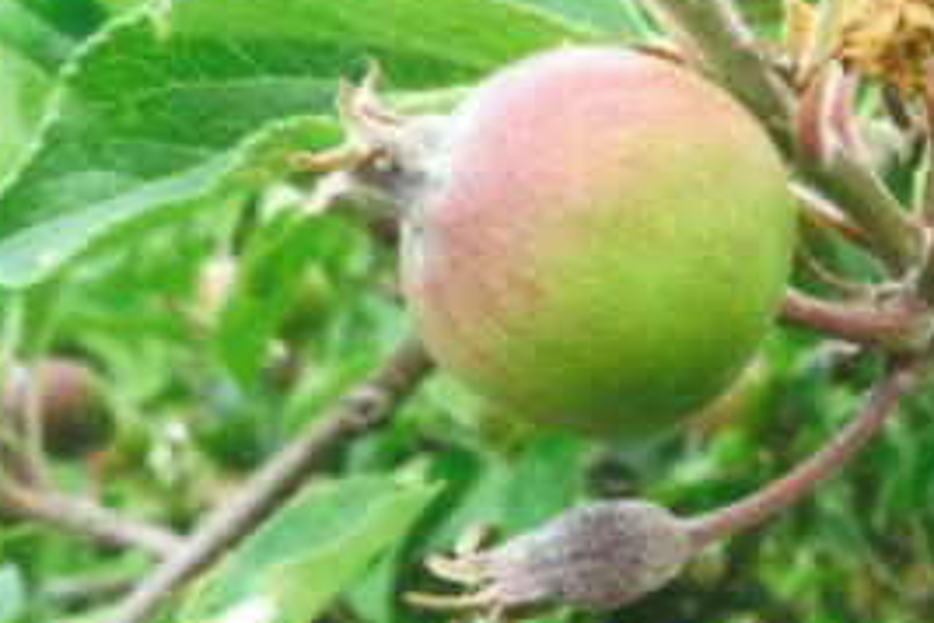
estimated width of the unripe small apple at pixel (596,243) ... 2.9 centimeters.
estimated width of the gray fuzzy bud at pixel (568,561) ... 0.7 centimeters.
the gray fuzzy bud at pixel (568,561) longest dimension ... 2.1 centimeters.
